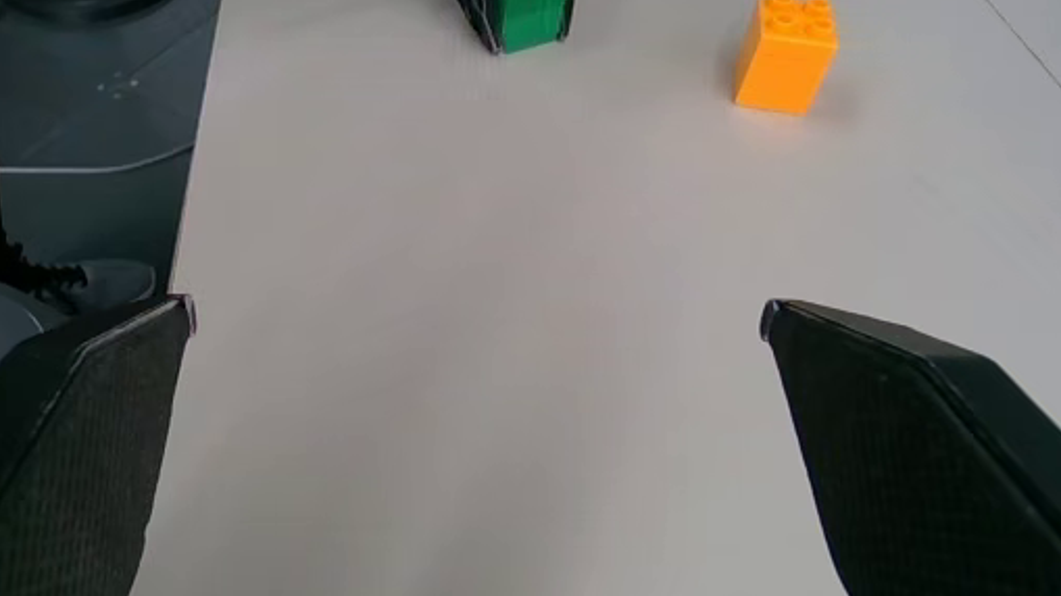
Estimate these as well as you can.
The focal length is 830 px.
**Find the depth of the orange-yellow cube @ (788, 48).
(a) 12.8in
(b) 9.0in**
(a)

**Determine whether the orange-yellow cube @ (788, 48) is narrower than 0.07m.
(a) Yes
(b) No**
(a)

